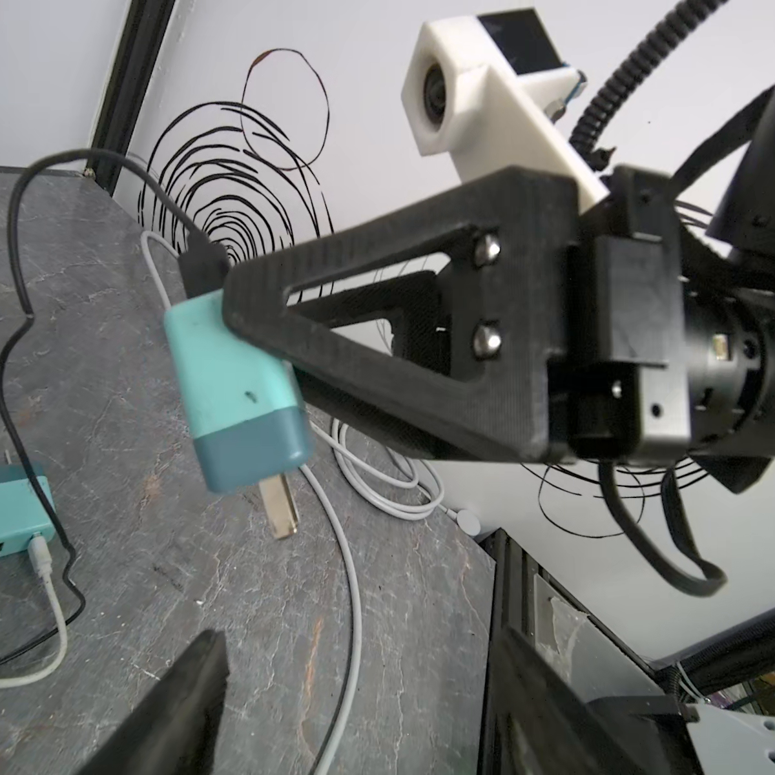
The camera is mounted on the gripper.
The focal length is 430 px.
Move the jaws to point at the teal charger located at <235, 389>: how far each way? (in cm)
left 2.9, then up 4.1
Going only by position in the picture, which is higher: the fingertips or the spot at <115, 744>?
the fingertips
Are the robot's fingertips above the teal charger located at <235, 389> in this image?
no
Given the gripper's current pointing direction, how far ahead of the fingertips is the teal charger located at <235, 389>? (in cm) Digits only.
3.1
